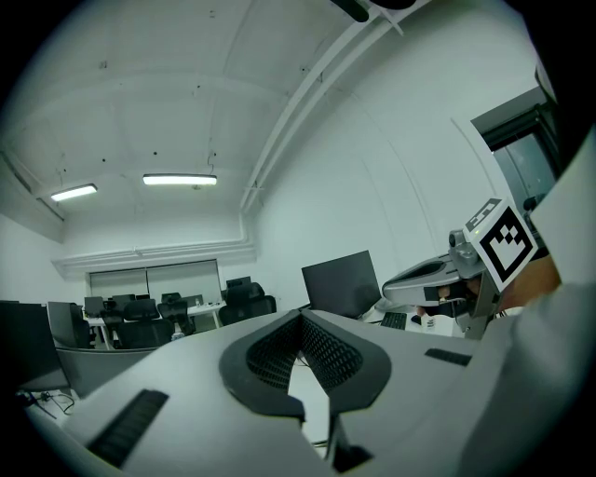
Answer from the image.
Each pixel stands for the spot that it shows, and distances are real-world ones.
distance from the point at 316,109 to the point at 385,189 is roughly 1.51 meters
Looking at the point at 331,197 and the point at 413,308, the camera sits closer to the point at 413,308.
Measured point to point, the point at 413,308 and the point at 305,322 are 1.02 meters apart.
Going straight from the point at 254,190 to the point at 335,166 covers 1.84 meters.
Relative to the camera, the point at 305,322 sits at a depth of 0.10 meters.
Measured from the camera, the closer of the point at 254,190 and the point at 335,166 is the point at 335,166.
